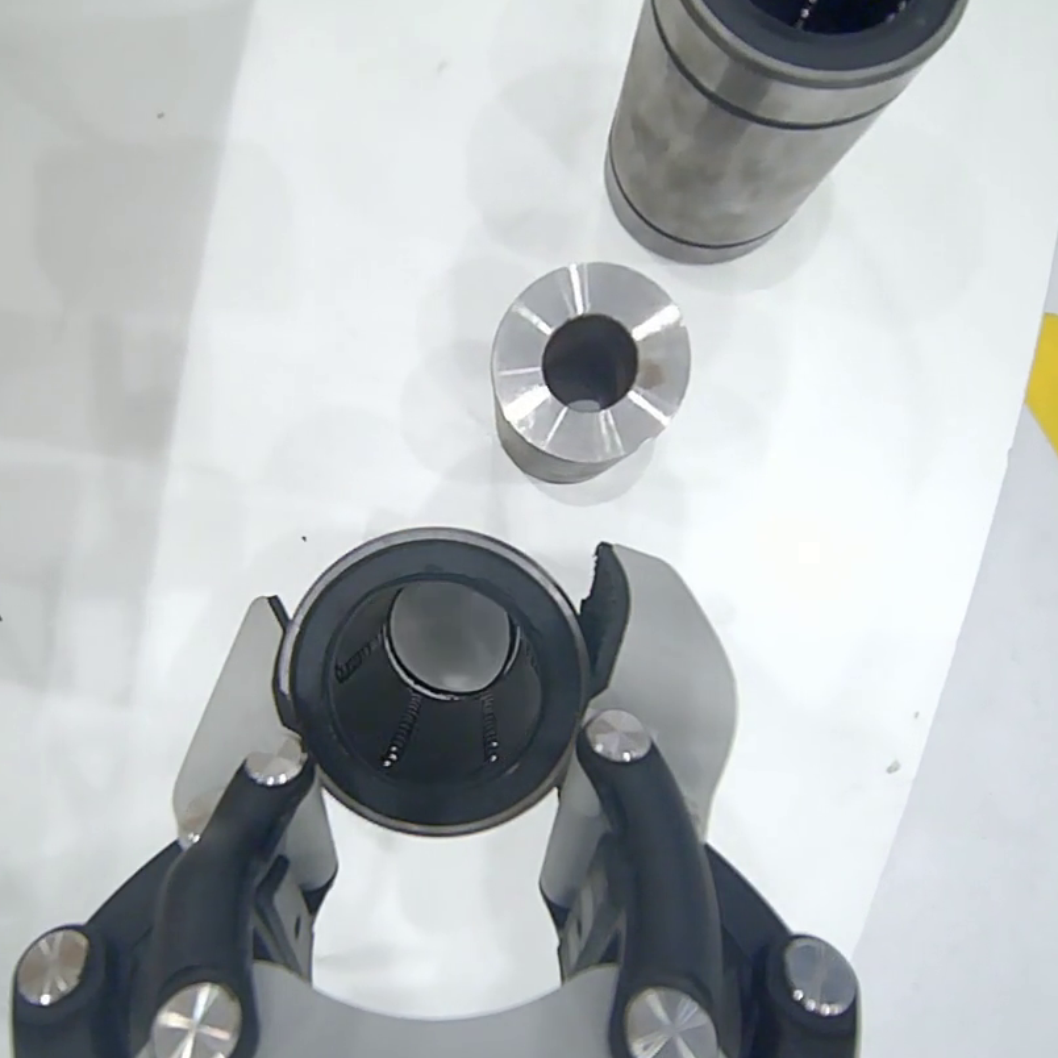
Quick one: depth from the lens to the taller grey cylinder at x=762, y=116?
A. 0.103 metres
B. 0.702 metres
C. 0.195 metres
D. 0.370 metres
A
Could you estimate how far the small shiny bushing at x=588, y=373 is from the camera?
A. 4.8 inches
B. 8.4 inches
A
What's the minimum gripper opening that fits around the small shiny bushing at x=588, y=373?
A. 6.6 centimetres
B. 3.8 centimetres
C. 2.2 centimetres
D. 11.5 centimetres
B
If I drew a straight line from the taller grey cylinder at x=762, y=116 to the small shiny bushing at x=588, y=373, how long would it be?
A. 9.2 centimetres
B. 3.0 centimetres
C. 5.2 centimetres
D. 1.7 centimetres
C
